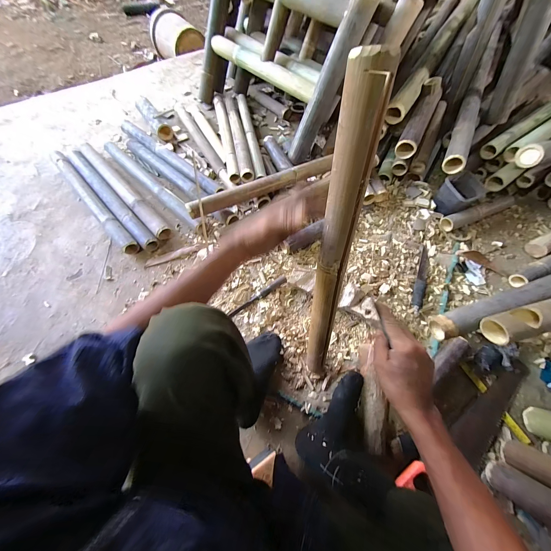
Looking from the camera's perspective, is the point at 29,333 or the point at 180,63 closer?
the point at 29,333

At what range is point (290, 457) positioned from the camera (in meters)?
0.588

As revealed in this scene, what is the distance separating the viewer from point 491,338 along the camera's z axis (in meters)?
0.508

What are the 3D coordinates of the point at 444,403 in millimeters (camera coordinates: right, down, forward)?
(443, 335, 625)

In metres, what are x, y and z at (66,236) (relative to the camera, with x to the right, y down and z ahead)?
(-0.749, -0.138, 0.854)

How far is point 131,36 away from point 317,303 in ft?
8.602

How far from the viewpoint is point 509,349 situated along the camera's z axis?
0.666 meters

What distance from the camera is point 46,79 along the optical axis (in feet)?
5.227

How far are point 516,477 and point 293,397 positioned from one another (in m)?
0.505

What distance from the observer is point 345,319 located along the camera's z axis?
2.433 feet

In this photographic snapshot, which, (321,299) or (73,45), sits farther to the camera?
(73,45)

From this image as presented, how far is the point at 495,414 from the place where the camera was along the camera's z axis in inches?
24.84

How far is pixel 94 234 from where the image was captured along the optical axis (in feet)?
2.811

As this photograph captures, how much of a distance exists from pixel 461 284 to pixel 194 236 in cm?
93.3

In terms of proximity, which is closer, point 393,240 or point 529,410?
point 529,410

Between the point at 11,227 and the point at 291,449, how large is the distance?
121.5 centimetres

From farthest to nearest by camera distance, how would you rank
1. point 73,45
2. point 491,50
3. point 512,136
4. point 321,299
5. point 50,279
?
point 73,45 → point 491,50 → point 512,136 → point 50,279 → point 321,299

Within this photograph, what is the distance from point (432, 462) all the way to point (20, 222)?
1.361m

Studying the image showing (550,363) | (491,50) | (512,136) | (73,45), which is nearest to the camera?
(550,363)

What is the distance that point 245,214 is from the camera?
90.6 cm

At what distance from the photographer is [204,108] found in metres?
1.176

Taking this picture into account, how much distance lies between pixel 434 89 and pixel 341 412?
1.181m

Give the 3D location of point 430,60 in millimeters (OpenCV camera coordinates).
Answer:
(630, -876, 970)
